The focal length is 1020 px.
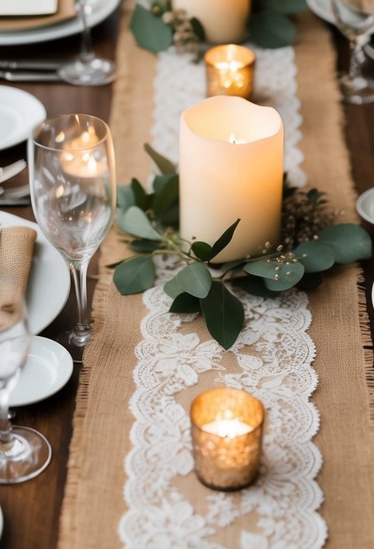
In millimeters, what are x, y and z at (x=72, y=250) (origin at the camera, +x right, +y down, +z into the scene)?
(-114, -24, 1015)

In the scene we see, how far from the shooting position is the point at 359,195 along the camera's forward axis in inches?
50.1

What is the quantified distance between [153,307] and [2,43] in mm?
660

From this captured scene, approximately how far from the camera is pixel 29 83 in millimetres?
1514

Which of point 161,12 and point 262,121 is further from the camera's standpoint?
point 161,12

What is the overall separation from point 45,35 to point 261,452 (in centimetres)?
92

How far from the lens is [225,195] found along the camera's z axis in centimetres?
107

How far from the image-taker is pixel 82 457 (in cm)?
92

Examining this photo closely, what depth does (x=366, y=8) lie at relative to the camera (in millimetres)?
1411

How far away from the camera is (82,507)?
88cm

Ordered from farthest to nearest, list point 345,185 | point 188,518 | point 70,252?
1. point 345,185
2. point 70,252
3. point 188,518

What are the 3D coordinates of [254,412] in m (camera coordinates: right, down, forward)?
(0.06, 0.12, 0.88)

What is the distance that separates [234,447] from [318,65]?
872 mm

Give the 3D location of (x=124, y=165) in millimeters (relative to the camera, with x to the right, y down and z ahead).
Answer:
(-82, -144, 1345)

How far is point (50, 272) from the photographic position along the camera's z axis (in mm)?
1111

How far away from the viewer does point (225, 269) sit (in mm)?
1102

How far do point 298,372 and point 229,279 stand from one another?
0.52ft

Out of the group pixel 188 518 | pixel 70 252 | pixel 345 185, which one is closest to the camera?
pixel 188 518

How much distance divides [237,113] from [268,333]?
0.82 ft

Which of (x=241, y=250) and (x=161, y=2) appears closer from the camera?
(x=241, y=250)

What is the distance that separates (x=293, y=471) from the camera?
906 millimetres

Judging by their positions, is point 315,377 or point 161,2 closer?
point 315,377

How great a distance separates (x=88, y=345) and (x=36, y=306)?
0.07m
